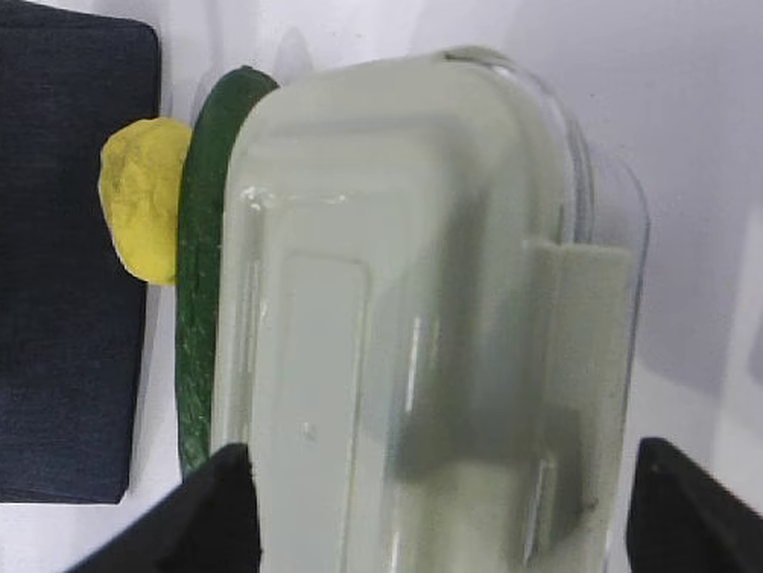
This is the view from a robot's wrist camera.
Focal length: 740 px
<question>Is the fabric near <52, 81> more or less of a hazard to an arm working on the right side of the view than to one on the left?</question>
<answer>less</answer>
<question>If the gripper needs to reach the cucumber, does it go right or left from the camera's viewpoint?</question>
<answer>left</answer>
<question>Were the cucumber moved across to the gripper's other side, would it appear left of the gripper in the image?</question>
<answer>no</answer>
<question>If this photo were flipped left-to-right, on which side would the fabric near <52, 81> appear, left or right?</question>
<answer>right</answer>
